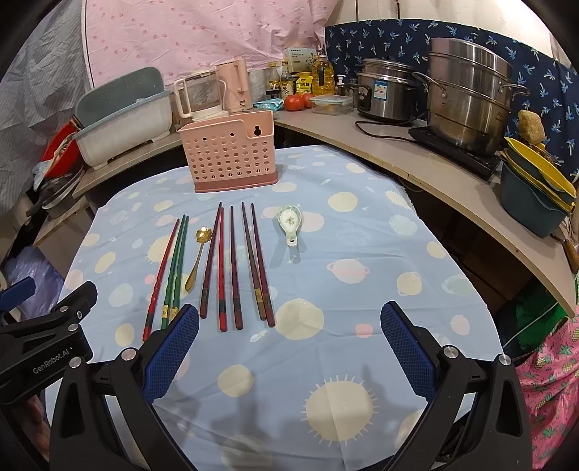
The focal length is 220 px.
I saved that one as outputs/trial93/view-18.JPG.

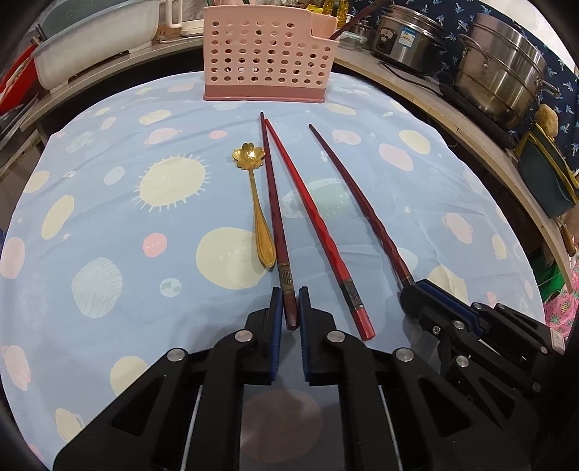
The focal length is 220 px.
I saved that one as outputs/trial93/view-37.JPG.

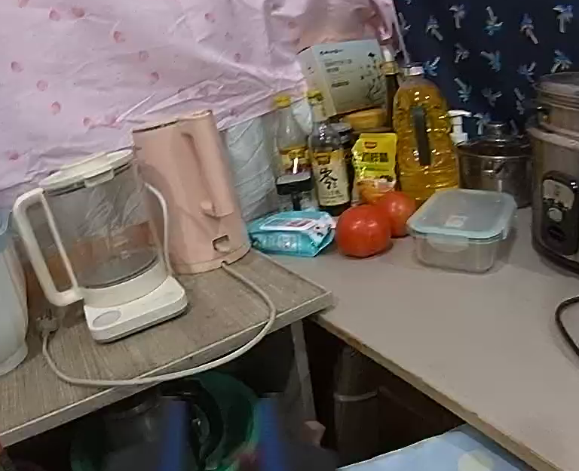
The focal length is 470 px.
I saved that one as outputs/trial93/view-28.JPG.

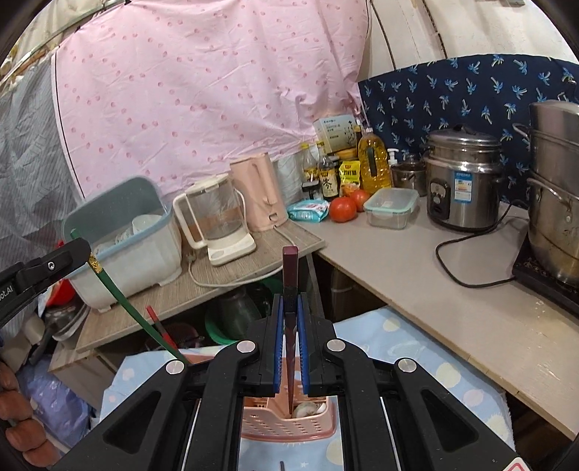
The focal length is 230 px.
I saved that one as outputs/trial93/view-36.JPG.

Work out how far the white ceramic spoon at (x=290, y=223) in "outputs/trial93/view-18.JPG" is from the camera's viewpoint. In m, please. about 0.35 m
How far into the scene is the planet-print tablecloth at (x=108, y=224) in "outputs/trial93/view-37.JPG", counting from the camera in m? about 0.13 m
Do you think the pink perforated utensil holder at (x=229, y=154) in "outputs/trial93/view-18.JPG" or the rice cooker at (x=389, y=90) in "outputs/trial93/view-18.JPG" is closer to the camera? the pink perforated utensil holder
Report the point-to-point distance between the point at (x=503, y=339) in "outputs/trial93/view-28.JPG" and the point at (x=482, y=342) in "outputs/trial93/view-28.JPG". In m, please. about 0.03 m
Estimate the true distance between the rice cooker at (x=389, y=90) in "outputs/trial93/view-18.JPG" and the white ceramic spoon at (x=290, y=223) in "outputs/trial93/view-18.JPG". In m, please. about 0.68 m
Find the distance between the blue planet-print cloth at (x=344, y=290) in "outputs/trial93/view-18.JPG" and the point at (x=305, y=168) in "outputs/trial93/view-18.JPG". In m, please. about 0.33 m
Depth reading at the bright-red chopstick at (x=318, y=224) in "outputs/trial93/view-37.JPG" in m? about 0.16 m
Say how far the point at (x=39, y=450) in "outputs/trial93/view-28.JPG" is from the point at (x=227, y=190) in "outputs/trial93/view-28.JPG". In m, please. about 0.56 m
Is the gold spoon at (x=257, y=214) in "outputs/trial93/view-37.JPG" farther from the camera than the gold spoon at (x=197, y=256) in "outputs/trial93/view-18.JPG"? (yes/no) no
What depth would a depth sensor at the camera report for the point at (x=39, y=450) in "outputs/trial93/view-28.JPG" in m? about 0.68 m
